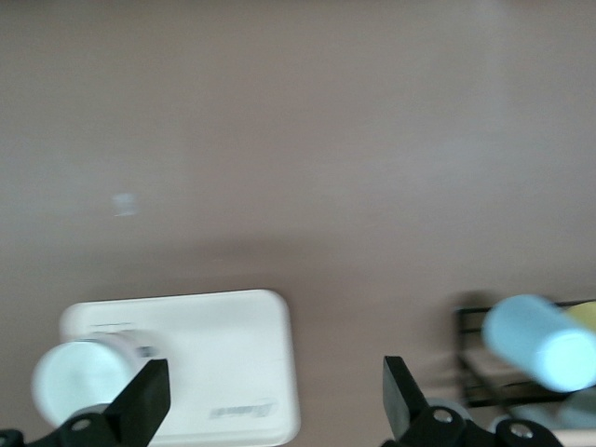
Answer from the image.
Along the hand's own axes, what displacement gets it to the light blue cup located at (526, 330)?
Right by 22.9 centimeters; down by 5.3 centimeters; forward by 17.9 centimeters.

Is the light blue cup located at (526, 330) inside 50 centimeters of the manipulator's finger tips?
Yep.

